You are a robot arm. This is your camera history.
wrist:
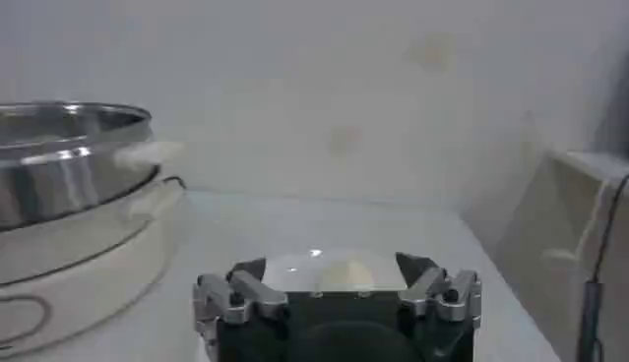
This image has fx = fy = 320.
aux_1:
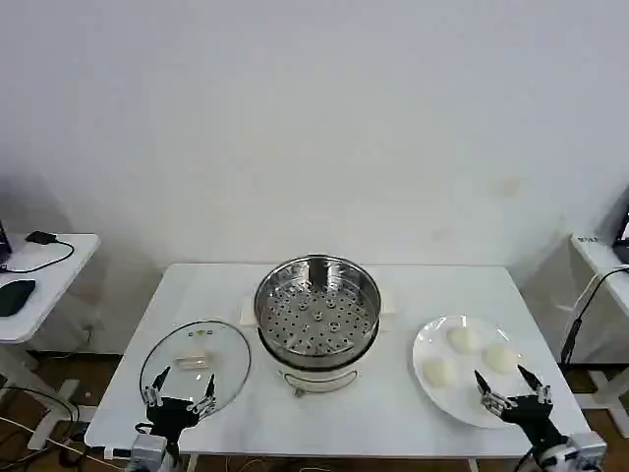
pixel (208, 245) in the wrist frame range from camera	20.9 inches
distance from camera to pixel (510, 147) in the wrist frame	25.6 inches
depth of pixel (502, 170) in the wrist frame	26.3 inches
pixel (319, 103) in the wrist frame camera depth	25.4 inches
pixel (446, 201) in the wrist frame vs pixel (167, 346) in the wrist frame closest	pixel (167, 346) in the wrist frame
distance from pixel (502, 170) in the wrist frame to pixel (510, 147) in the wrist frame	2.0 inches
